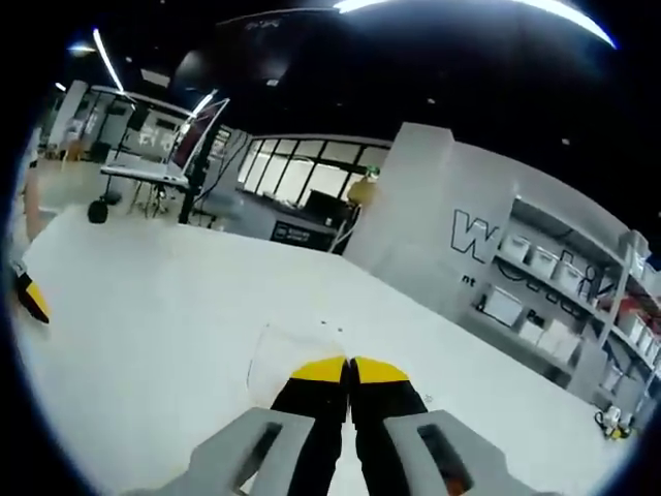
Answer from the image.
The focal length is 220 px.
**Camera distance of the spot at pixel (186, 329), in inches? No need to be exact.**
It's 8 inches away.

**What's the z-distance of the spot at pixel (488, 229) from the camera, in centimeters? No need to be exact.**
211 centimeters or so.

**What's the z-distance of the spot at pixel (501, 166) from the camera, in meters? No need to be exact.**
Roughly 2.01 meters from the viewpoint.

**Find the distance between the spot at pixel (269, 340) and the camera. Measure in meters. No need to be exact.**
Around 0.27 meters.

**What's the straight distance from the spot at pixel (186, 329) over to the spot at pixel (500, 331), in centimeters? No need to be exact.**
Around 223 centimeters, point to point.

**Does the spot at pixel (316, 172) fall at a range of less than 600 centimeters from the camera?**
yes

